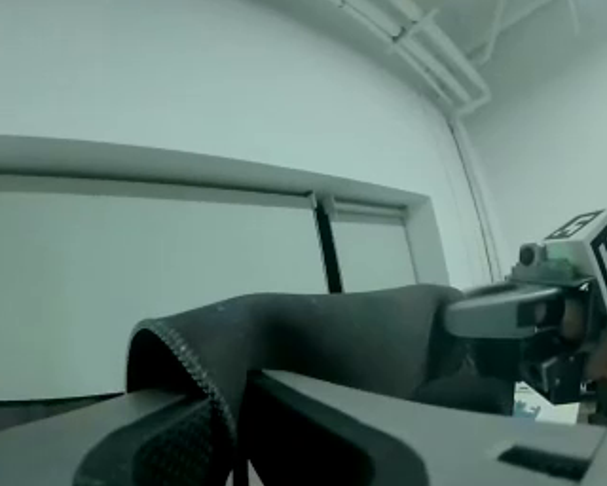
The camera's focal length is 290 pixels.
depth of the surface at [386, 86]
182.6 centimetres
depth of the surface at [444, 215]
183.6 centimetres
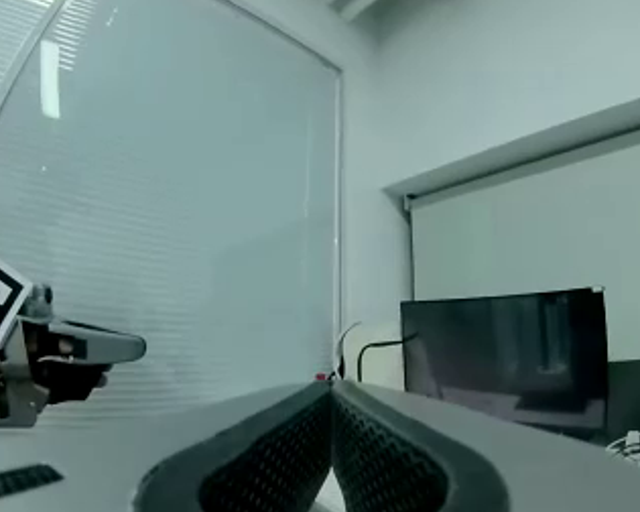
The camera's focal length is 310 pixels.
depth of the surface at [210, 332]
86.7 centimetres
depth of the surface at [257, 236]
101.3 centimetres
